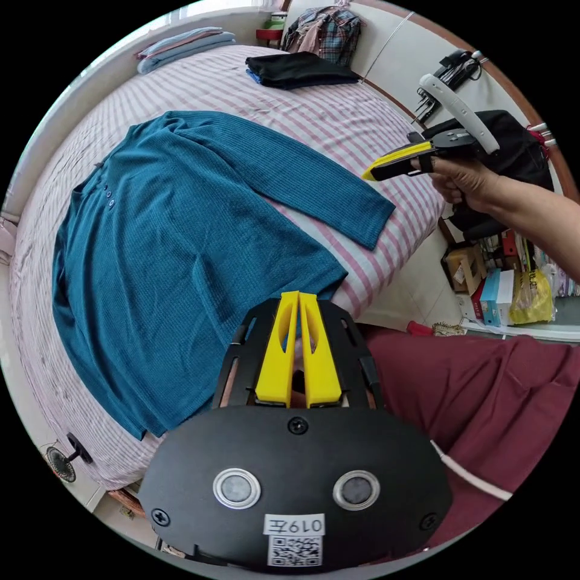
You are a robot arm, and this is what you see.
| camera distance difference the point at (365,183) vs the point at (270,386) (millimeters) | 250 |
| additional distance the point at (398,208) beyond the point at (198,180) (millimeters) | 65 |
| which farther the point at (435,267) or the point at (232,296) | point at (435,267) |
| the point at (321,183) camera distance (millimeters) | 309 |
| Distance (the point at (365,183), the point at (232,296)) (millimeters) | 363 |
| the point at (321,183)–the point at (435,267) distance (millimeters) | 1289 |
